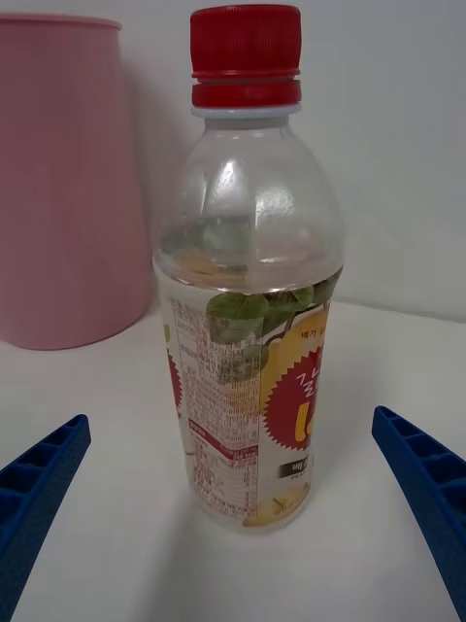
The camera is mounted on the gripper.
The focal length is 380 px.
true distance the pink bin at (67, 185) to the bottle at (250, 301): 7.8 inches
depth at the bottle at (250, 301): 4.5 inches
range to the pink bin at (67, 185): 9.9 inches
Euclidean distance the point at (131, 466) to the point at (445, 415): 7.9 inches
range the point at (308, 582) to the point at (170, 323): 5.3 inches
3D distance between the point at (216, 302) and the point at (249, 305): 0.4 inches
farther from lens, the point at (421, 384) or the point at (216, 302): the point at (421, 384)
the point at (445, 415) camera range: 9.7 inches
